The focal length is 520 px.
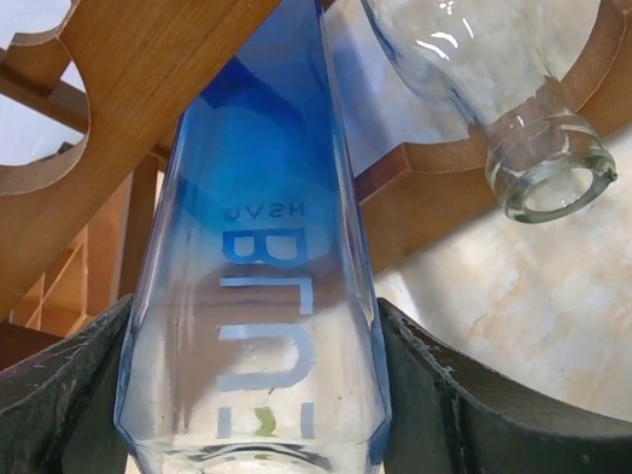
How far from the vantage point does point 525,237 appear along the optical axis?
18.7cm

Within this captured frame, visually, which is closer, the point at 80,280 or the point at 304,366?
the point at 304,366

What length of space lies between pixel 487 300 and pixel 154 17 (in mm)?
141

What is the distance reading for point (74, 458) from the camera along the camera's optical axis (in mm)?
84

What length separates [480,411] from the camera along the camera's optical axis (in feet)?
0.248

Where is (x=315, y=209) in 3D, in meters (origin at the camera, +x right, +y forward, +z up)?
(0.000, 0.134, 0.007)

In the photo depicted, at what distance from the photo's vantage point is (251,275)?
0.388 ft

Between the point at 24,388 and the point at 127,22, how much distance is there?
0.084 m

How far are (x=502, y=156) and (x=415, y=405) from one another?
0.082 metres

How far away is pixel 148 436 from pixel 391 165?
12.1 cm

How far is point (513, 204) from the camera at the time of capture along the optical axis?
0.149 m

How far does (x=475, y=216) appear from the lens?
204 mm

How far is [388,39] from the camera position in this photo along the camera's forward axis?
0.188 meters

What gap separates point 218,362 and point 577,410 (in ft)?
0.205

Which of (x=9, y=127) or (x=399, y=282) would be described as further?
(x=9, y=127)

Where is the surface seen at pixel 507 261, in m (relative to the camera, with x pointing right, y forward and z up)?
(0.066, 0.188, -0.008)

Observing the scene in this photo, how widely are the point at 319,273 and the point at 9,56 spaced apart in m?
0.317

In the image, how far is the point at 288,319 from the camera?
112 mm

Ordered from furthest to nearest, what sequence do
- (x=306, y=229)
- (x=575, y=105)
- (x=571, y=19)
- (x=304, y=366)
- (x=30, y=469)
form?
(x=571, y=19)
(x=575, y=105)
(x=306, y=229)
(x=304, y=366)
(x=30, y=469)

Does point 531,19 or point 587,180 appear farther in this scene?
point 531,19

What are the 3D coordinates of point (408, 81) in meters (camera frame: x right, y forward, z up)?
(0.034, 0.199, 0.059)

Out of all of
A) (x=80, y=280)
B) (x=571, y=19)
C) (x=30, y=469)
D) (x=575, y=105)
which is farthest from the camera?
(x=80, y=280)

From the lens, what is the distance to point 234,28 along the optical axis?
0.121 meters
